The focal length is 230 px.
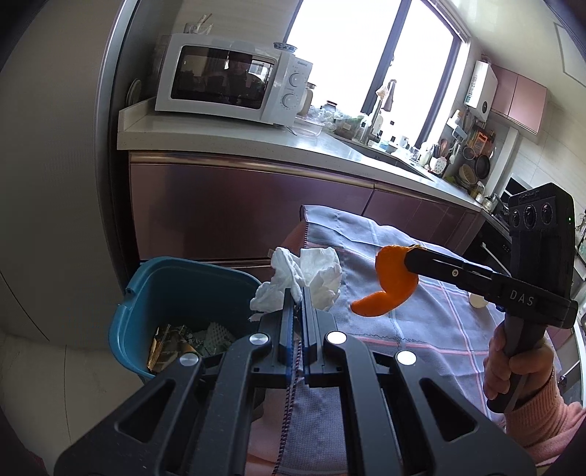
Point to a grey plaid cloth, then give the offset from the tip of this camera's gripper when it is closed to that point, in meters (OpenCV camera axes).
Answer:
[403, 329], offset (0.146, 0.092, 0.132)

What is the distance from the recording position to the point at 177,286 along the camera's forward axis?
326mm

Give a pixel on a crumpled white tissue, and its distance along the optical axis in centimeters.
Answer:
(311, 278), 13.8 centimeters

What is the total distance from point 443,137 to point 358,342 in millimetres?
2090

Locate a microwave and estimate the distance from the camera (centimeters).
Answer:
(230, 78), 51.8 centimeters

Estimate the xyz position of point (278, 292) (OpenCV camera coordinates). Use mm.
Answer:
(-10, 32, 129)

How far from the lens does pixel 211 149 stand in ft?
1.473

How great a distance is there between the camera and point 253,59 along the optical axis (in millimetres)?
493

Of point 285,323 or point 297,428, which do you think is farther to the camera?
point 297,428

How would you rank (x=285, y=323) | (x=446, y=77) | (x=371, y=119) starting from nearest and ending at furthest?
(x=285, y=323), (x=371, y=119), (x=446, y=77)

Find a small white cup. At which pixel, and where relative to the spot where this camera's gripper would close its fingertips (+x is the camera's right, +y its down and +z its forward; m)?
(478,301), offset (0.398, 0.105, 0.225)

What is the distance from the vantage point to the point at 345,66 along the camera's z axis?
103.4 centimetres

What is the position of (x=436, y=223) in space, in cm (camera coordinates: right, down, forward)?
(81.2, -7.7, 111.1)

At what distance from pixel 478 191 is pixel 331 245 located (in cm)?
221.8

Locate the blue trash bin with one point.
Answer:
(146, 293)

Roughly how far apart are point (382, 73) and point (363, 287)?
1485 mm

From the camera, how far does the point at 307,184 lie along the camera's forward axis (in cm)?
61.2

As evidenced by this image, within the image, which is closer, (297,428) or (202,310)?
(297,428)

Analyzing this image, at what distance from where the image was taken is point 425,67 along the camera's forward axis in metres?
1.172

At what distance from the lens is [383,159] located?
4.247ft

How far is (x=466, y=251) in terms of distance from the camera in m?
1.486

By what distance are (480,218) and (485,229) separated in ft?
0.312
